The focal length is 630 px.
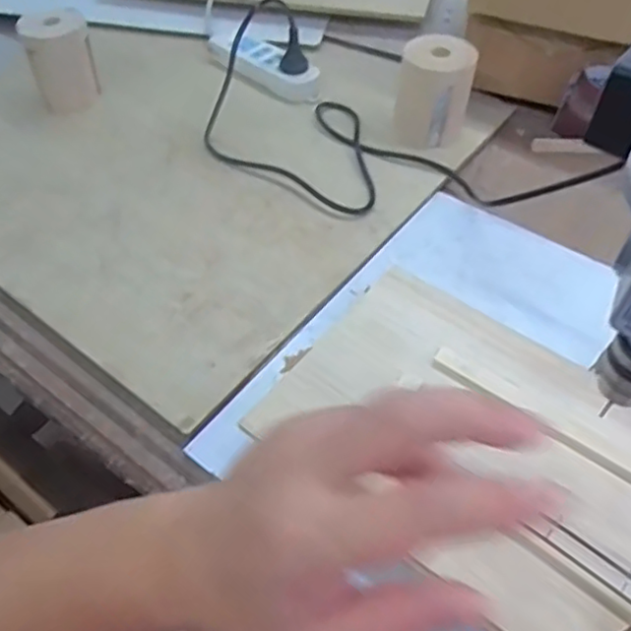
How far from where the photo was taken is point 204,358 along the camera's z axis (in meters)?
0.542

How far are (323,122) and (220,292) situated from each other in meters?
0.273

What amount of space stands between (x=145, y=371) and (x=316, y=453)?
0.377 metres

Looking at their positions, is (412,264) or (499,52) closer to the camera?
(412,264)

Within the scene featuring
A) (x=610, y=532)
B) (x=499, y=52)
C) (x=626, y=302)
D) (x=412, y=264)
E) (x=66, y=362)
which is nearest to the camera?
(x=626, y=302)

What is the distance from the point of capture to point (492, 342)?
0.533 metres

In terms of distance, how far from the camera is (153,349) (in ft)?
1.817

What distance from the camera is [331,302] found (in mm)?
586

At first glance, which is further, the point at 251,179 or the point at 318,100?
the point at 318,100

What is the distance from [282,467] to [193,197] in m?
0.493

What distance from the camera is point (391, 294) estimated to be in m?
0.557

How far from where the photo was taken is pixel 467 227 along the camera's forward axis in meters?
0.654

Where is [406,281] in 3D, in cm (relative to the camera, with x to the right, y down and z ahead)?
(8.1, -3.2, 57.8)

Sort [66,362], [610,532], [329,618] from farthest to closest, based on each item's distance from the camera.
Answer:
1. [66,362]
2. [610,532]
3. [329,618]

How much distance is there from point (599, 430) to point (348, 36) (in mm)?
636

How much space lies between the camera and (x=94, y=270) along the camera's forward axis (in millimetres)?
594

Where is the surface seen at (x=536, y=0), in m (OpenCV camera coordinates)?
(0.239, -0.342, 0.692)

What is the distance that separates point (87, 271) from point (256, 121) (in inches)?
10.47

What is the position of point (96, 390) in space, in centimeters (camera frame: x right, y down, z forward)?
(-18.9, 6.5, 53.6)

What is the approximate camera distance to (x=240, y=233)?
2.038 feet

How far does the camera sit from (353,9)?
35.11 inches

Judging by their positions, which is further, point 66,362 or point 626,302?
point 66,362

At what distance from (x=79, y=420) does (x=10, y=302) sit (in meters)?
0.135
